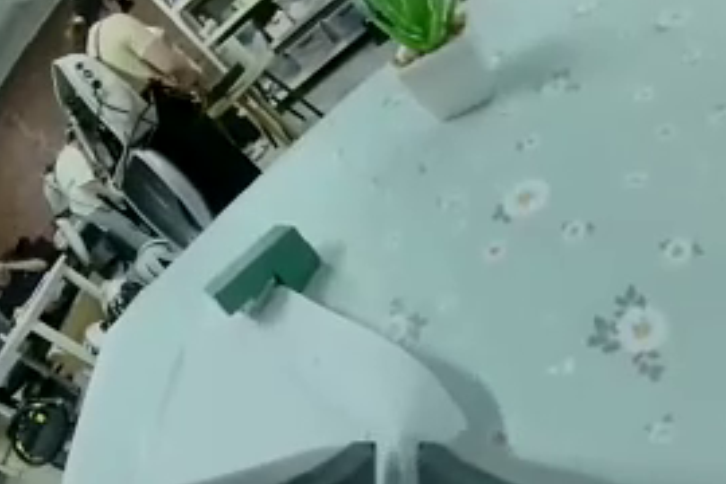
Please check if the white pot @ (453, 79)'s width goes beyond 10 centimeters. Reply YES or NO. NO
Say the depth of the white pot @ (453, 79). approximately 23.0 centimeters
